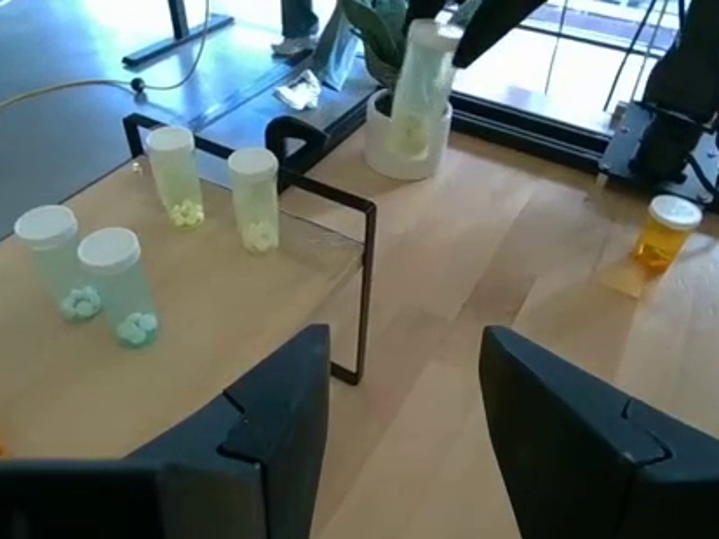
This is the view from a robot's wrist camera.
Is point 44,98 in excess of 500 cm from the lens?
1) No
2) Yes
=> 1)
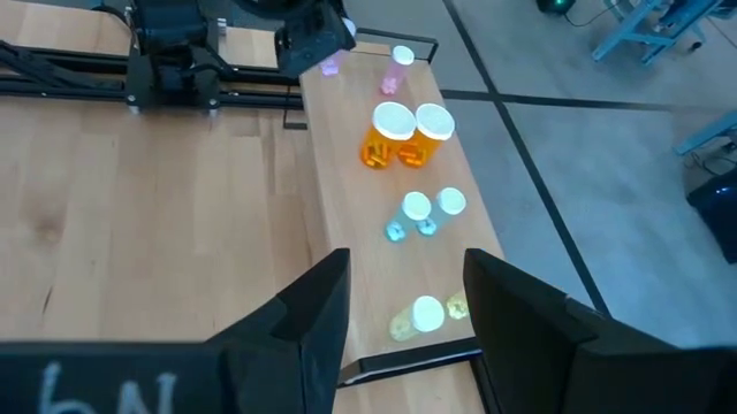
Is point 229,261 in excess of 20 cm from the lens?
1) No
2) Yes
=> 2)
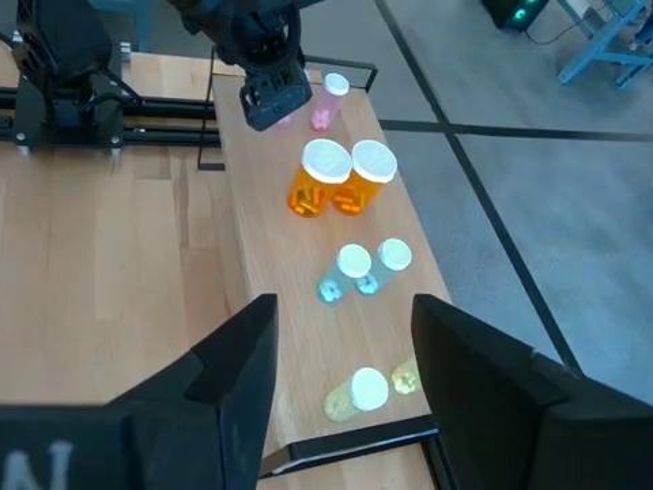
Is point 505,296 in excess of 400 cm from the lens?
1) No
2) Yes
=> 1)
